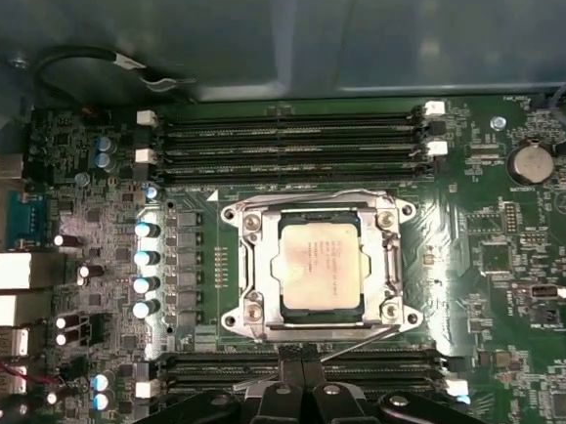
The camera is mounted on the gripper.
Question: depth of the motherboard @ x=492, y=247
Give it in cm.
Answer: approx. 20.4 centimeters

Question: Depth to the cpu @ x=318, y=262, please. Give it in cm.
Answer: approx. 19.6 centimeters

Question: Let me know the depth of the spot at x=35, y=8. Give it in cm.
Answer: approx. 13.5 centimeters

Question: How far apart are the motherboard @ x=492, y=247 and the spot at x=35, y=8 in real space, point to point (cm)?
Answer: approx. 22.9 centimeters

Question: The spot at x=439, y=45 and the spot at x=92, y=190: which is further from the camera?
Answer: the spot at x=92, y=190

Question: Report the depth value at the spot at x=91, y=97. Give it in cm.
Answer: approx. 19.8 centimeters

